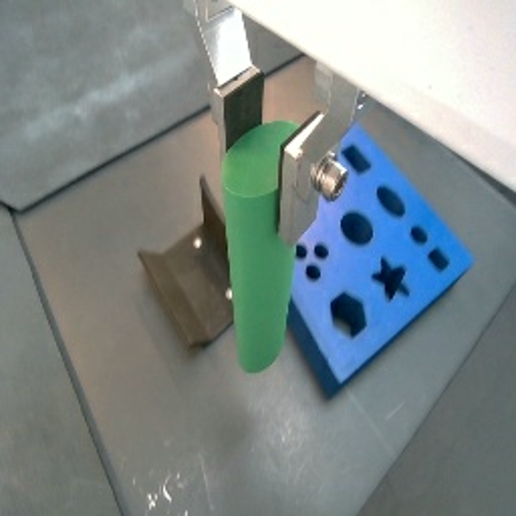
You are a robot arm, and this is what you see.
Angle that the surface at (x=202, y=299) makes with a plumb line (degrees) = 90°
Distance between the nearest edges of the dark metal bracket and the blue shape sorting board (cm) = 6.9 centimeters
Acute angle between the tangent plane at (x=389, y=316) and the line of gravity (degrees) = 90°
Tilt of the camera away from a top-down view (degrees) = 33°
